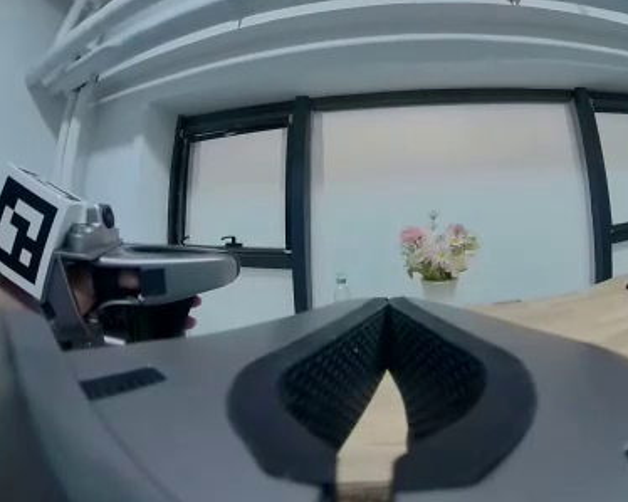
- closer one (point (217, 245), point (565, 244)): Point (565, 244).
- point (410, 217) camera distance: 1.2 metres.
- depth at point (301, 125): 1.3 metres.
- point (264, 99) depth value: 1.4 metres.
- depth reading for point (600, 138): 0.8 metres.
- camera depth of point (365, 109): 1.2 metres.
